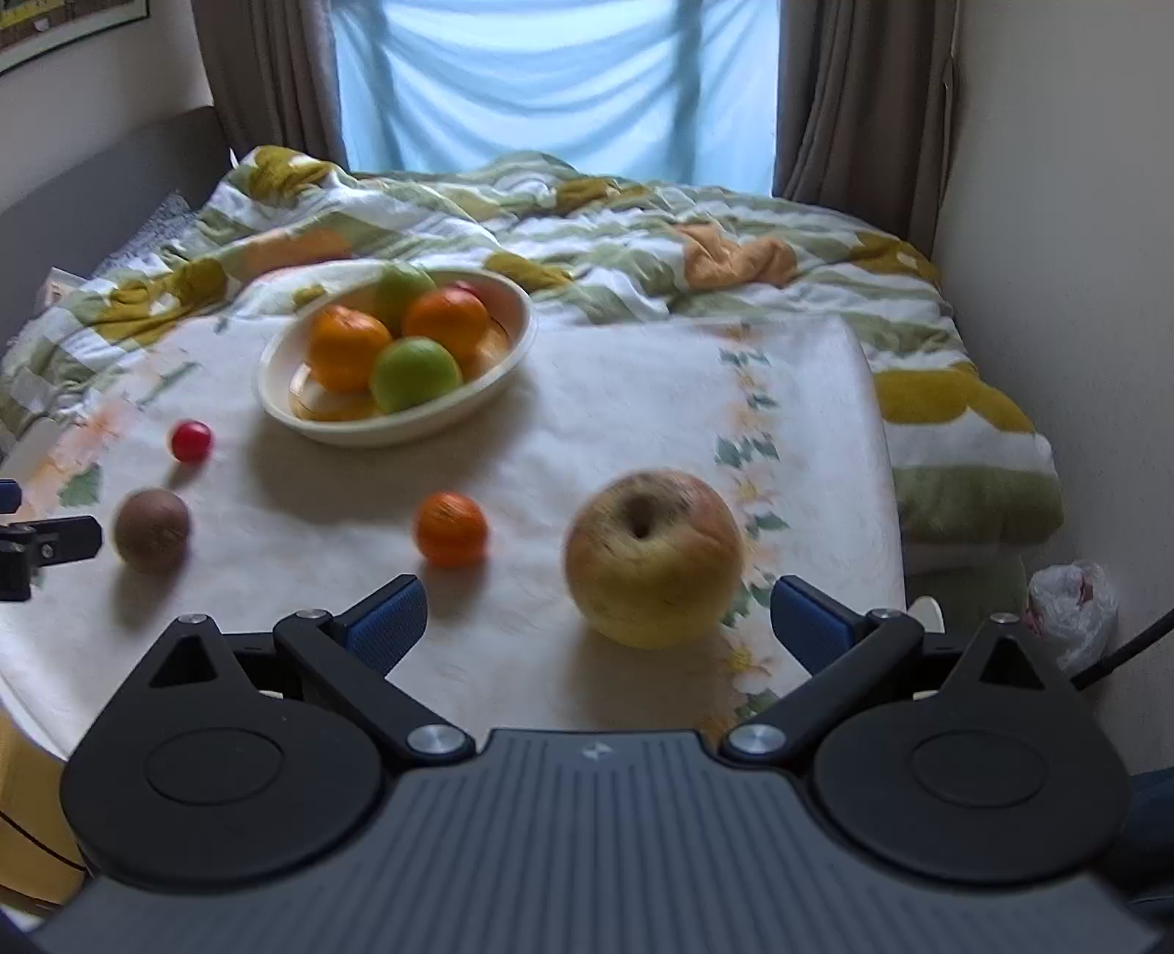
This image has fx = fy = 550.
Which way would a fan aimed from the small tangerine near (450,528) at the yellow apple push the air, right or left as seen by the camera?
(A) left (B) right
B

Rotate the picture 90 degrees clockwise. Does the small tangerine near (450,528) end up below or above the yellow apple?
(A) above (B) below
A

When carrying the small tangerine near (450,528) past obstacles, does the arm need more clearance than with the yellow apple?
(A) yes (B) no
B

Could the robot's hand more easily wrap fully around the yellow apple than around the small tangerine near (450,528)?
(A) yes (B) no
B

